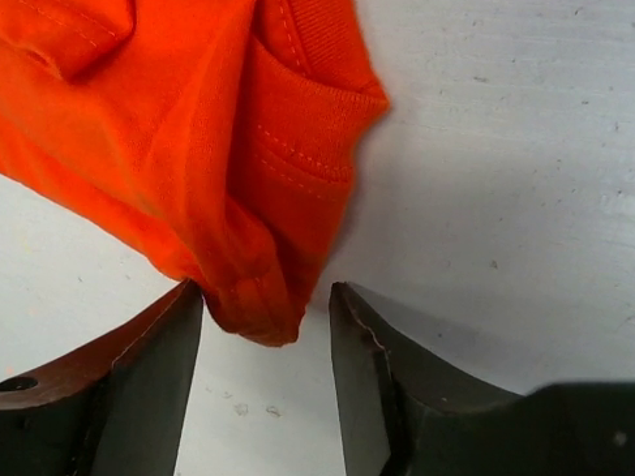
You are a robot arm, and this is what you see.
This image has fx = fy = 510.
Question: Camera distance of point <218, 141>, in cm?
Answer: 11.3 cm.

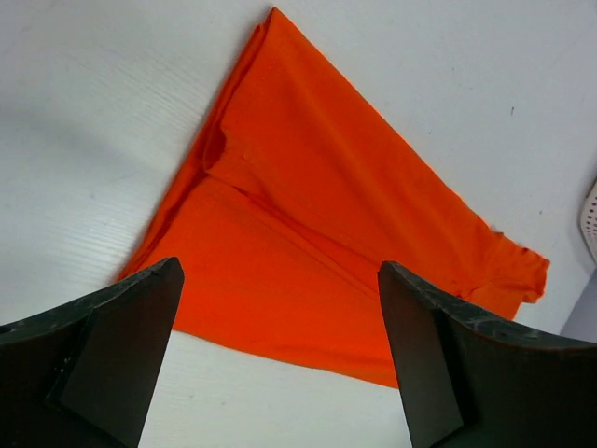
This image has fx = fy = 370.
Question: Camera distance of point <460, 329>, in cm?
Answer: 7.8 cm.

